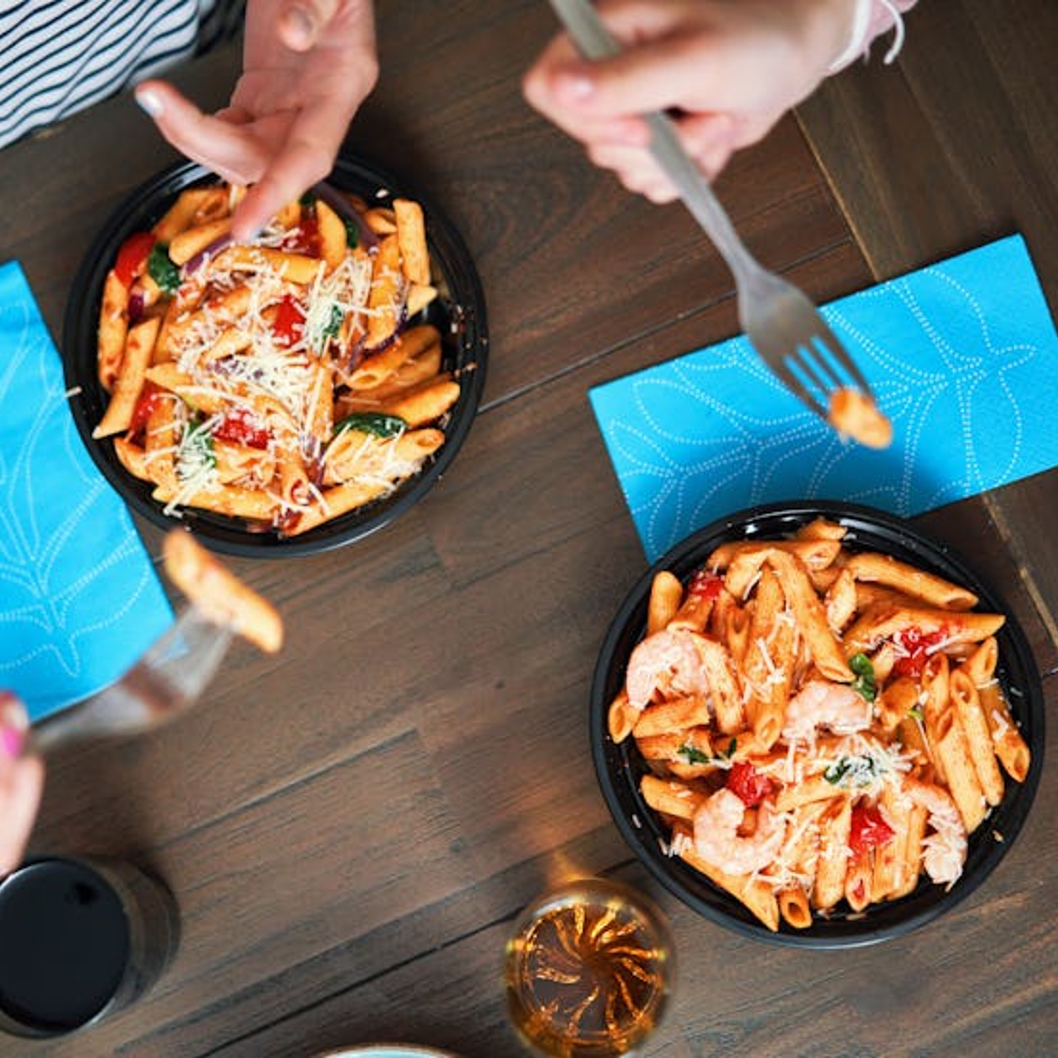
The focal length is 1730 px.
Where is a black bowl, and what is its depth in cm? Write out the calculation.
Position in the image: (633, 765)
Opposite edges: (602, 646), (1024, 815)
Span in the image = sqrt((1024 - 602)**2 + (815 - 646)**2) = 455 px
True span ~ 18.2 cm
Distance = focal length * true span / span in the image = 1730 * 18.2 / 455 = 69.2 cm
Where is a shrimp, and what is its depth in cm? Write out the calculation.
Position in the image: (942, 832)
Opposite edges: (926, 782), (953, 882)
Span in the image = sqrt((953 - 926)**2 + (882 - 782)**2) = 104 px
True span ~ 4.1 cm
Distance = focal length * true span / span in the image = 1730 * 4.1 / 104 = 68.2 cm
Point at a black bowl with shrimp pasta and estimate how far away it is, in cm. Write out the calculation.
Position in the image: (817, 723)
Opposite edges: (621, 608), (1012, 842)
Span in the image = sqrt((1012 - 621)**2 + (842 - 608)**2) = 456 px
True span ~ 18.3 cm
Distance = focal length * true span / span in the image = 1730 * 18.3 / 456 = 69.4 cm
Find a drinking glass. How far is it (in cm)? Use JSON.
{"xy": [62, 943], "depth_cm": 71.1}
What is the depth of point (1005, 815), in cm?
68.7
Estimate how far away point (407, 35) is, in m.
0.752
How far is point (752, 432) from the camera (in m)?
0.752
